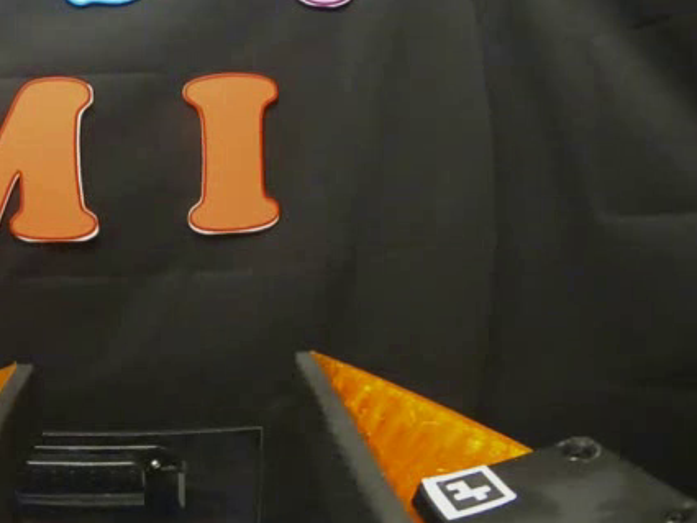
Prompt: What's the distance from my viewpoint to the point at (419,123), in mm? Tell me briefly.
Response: The distance between the lens and the point at (419,123) is 1036 millimeters.

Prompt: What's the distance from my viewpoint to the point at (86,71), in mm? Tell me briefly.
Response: The point at (86,71) is at a depth of 797 millimeters.

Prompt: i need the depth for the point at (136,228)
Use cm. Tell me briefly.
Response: The point at (136,228) appears at a camera distance of 86.3 centimeters.

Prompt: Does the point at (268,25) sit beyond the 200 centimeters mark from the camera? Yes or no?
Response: no

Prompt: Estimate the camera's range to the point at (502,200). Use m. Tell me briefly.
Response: The point at (502,200) has a depth from the camera of 1.101 meters.

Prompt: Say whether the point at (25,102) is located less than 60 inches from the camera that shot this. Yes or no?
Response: yes

